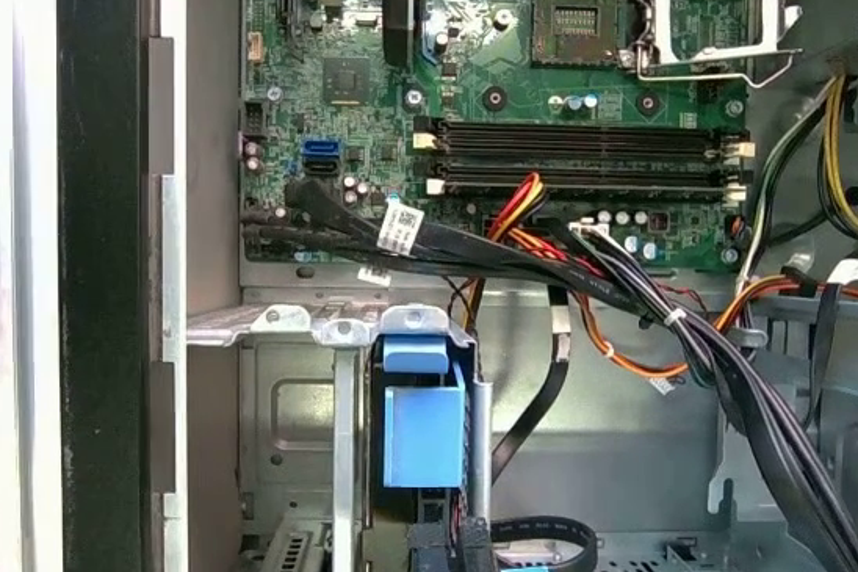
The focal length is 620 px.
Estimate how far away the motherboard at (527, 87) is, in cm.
29.8
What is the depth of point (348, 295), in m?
0.311
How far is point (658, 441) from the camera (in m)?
0.327
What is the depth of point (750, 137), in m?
0.312
